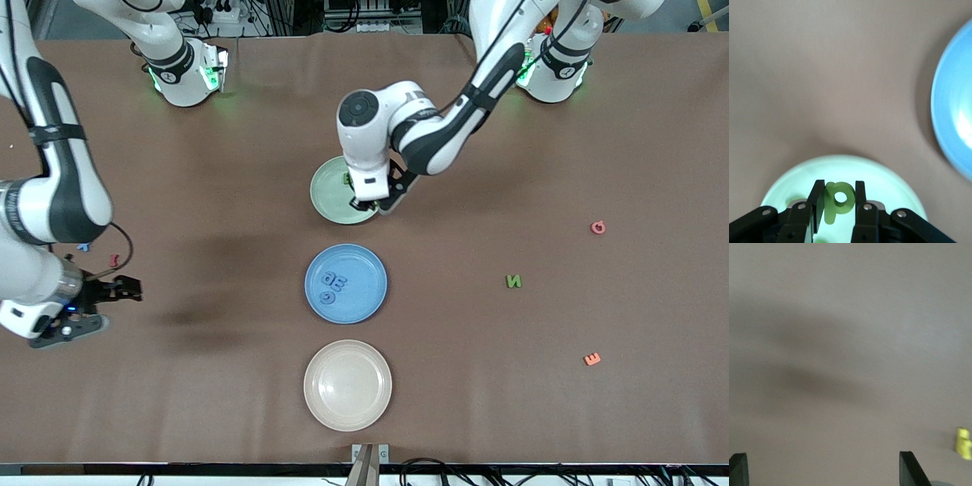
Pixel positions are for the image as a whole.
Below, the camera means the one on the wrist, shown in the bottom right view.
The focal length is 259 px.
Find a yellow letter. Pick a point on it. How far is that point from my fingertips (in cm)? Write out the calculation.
Where the fingertips would meet: pixel (823, 455), depth ~ 16.4 cm
Yellow letter: pixel (964, 443), depth ~ 32.7 cm
Forward = object depth - fingertip depth = 32.7 - 16.4 = 16.3 cm
Right of the fingertips ~ 16.8 cm
Down from the fingertips ~ 4.5 cm
Total distance = sqrt(forward**2 + right**2 + down**2) = sqrt(16.3**2 + 16.8**2 + 4.5**2) = 23.8 cm
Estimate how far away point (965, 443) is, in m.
0.327
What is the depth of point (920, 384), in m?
0.321
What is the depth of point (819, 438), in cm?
33.3
